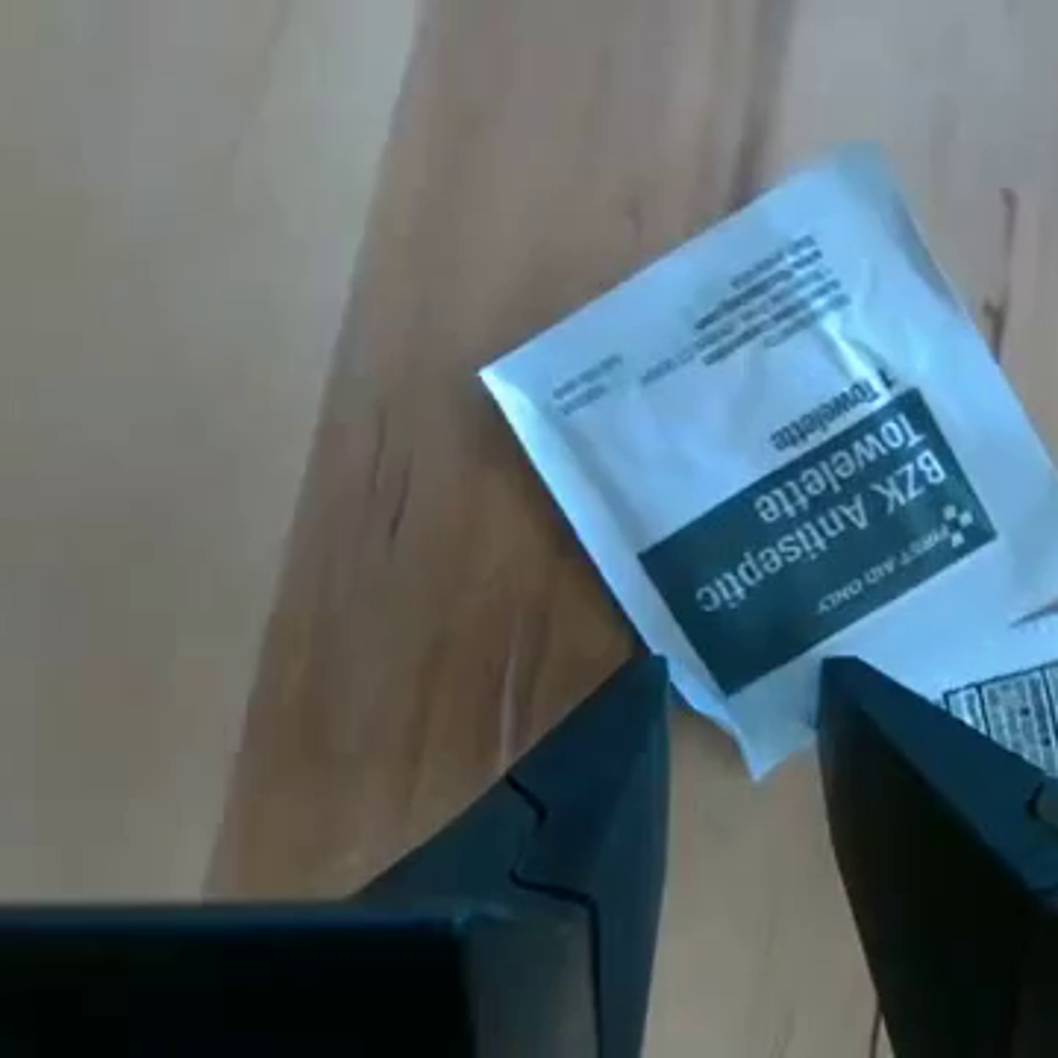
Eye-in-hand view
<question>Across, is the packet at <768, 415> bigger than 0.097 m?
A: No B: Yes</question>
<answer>A: No</answer>
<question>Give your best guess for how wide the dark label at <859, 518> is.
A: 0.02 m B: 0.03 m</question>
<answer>A: 0.02 m</answer>
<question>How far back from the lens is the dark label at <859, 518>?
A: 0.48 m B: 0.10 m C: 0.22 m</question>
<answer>B: 0.10 m</answer>
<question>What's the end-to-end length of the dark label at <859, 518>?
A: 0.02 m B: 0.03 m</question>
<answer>B: 0.03 m</answer>
